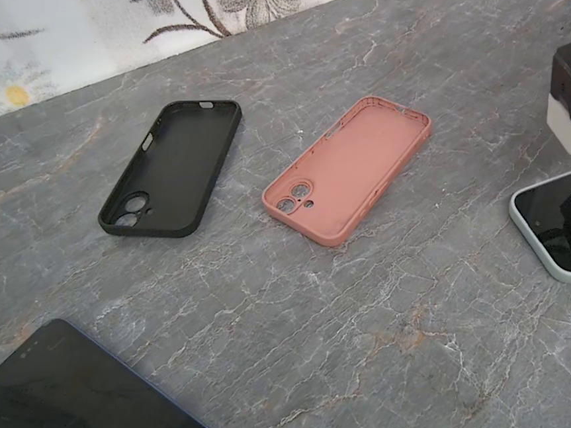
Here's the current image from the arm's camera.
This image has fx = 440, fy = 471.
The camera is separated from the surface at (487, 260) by 0.276 m.
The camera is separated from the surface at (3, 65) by 0.540 m.
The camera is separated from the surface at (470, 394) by 0.227 m.
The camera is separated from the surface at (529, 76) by 0.388 m.
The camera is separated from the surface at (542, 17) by 0.445 m.
